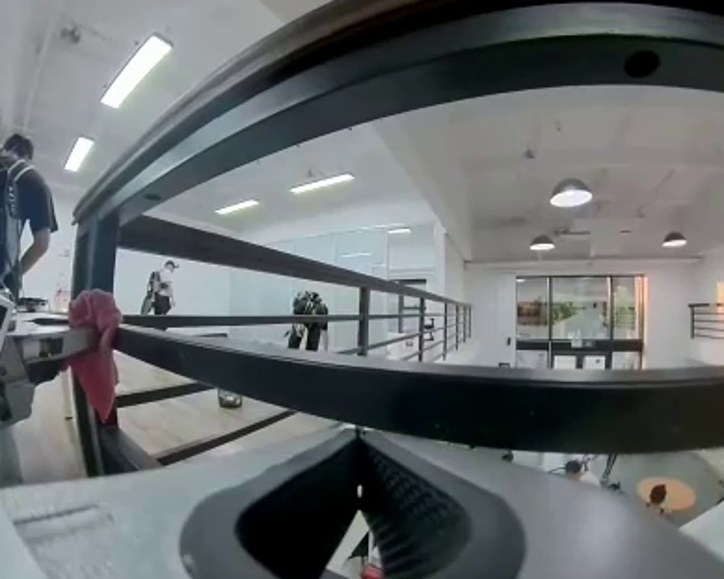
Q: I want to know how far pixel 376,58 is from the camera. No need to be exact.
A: about 13cm
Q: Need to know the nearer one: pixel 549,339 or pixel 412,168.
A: pixel 412,168
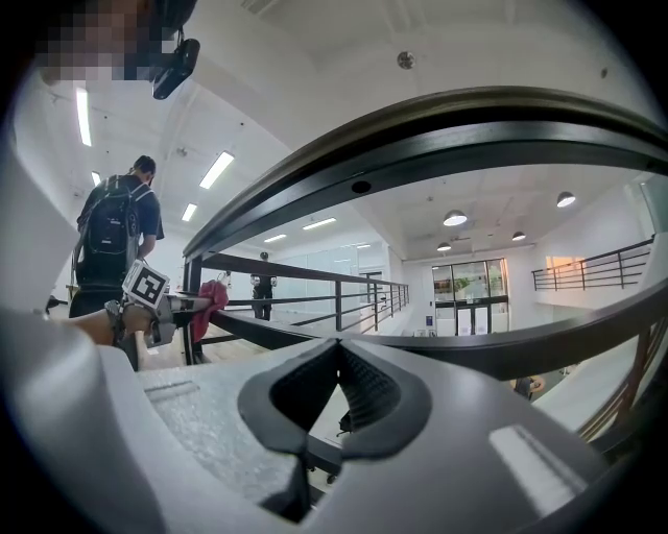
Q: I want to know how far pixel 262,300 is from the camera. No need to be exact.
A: about 86cm
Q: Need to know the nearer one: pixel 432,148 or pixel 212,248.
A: pixel 432,148
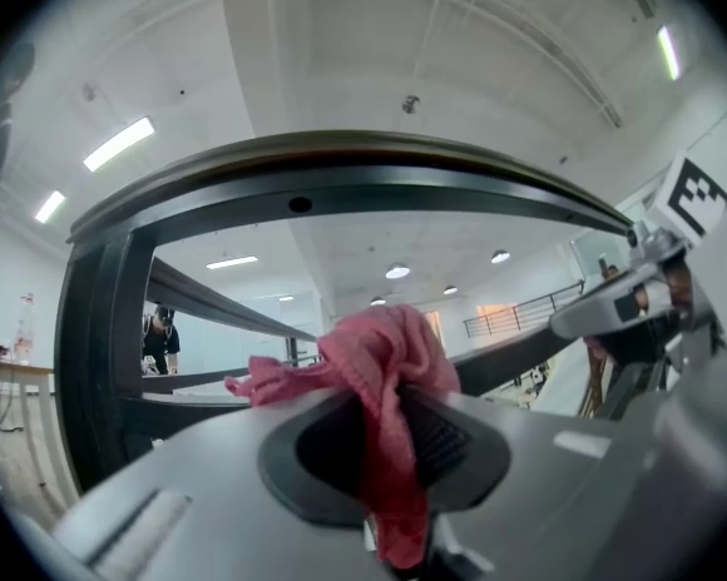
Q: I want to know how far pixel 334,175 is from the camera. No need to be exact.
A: about 14cm
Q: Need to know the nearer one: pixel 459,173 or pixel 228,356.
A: pixel 459,173
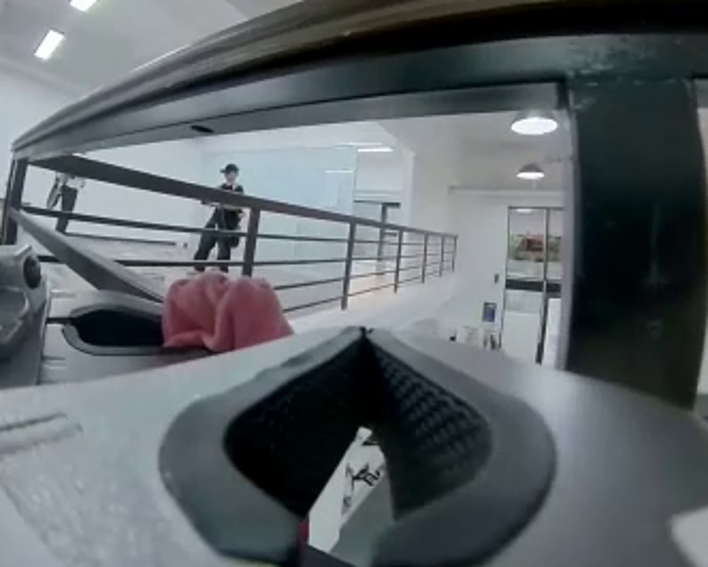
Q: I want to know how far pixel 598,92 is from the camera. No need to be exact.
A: about 10cm
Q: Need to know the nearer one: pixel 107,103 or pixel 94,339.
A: pixel 94,339
